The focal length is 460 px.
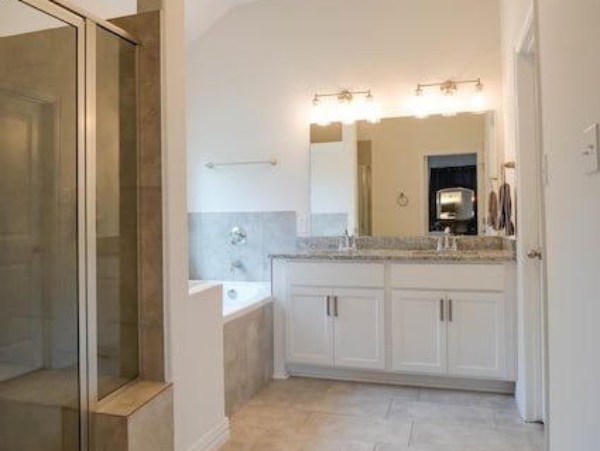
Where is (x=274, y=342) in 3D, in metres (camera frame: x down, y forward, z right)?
(0.81, 3.21, -0.17)

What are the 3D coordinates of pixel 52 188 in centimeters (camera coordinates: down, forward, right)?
(-13, 158, -83)

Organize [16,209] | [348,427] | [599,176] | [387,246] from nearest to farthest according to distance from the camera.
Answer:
1. [599,176]
2. [16,209]
3. [348,427]
4. [387,246]

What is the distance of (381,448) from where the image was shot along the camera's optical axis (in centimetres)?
219

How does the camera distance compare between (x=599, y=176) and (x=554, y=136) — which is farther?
(x=554, y=136)

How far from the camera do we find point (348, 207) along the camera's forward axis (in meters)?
3.48

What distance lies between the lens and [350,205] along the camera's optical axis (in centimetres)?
348

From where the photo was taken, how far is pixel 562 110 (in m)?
1.40

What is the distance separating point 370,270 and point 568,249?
1672 millimetres

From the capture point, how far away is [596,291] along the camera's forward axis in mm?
1125

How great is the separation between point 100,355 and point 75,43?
1125 millimetres

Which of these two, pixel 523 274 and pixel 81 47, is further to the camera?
pixel 523 274

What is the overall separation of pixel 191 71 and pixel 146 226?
7.83ft

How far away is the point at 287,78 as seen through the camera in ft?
11.9

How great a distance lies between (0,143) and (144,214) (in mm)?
553

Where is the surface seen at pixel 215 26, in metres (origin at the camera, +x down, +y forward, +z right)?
(-1.64, 3.76, -0.69)

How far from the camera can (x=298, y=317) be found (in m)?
3.16

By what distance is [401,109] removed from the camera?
338 cm

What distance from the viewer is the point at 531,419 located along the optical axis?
242 cm

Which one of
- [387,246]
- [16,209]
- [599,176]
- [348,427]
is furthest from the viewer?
[387,246]

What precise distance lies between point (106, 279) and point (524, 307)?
2060 millimetres

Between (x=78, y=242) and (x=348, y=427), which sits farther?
(x=348, y=427)

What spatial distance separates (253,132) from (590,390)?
118 inches
